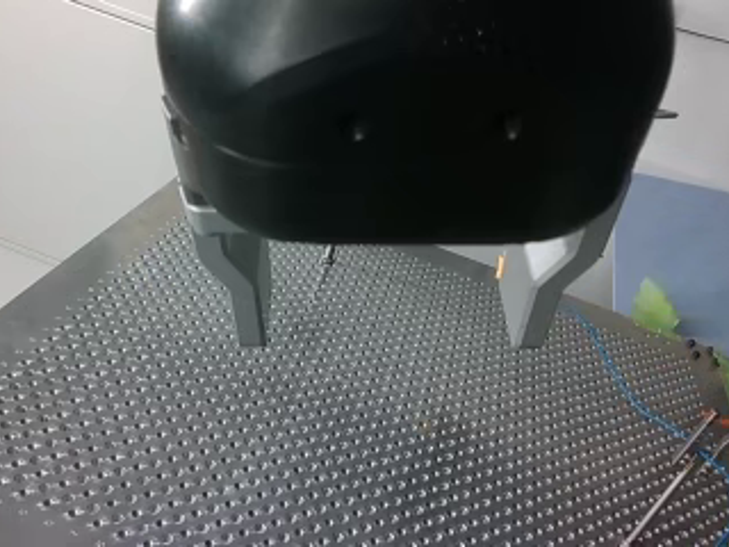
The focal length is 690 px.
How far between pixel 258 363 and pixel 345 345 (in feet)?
0.37

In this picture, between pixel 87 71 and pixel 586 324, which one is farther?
pixel 87 71

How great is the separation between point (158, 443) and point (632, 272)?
2.892 feet

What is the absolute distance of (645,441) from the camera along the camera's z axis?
31.15 inches

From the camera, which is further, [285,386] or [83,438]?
[285,386]

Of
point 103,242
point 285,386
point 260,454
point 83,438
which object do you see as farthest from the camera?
point 103,242

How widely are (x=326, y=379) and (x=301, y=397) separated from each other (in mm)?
43

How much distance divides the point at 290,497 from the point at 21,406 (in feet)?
0.78

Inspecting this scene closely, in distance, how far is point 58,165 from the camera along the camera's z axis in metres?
1.69

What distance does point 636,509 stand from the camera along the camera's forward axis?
0.69 metres

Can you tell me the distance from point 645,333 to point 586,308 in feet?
0.29

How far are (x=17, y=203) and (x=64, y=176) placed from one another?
17.9 cm

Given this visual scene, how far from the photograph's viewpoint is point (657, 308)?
1.07 m

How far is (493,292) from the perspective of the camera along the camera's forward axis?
98.4 cm

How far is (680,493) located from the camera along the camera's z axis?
73.1 cm

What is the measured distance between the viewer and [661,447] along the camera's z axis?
789 millimetres

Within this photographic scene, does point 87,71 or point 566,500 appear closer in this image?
point 566,500

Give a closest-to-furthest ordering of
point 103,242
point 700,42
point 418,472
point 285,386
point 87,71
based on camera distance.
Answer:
point 418,472, point 285,386, point 103,242, point 700,42, point 87,71

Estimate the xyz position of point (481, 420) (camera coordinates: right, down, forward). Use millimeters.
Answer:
(124, 156, 735)

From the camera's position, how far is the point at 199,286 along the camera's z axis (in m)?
0.78

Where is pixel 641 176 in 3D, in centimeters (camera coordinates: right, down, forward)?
(55.0, -19.2, 141.3)

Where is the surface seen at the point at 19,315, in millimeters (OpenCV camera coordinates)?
(-331, 40, 654)

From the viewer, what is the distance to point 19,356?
1.999 feet
